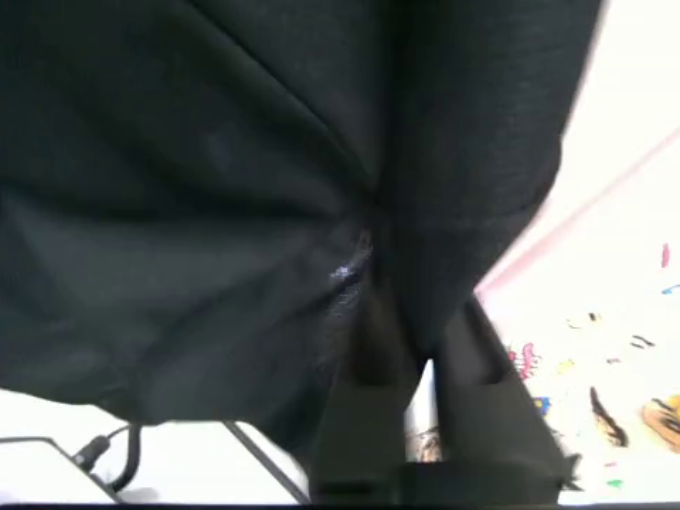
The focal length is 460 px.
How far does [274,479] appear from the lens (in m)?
0.922

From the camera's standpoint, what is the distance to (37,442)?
62.3cm

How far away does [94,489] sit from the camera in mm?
624

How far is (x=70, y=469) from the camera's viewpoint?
24.52 inches

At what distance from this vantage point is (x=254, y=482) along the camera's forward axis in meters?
0.921
